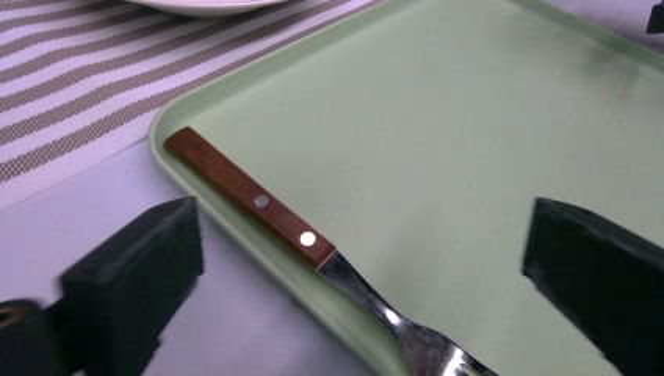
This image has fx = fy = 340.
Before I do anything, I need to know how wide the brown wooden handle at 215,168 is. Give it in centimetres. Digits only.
1.4

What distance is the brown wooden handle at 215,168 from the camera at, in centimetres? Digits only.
16.2

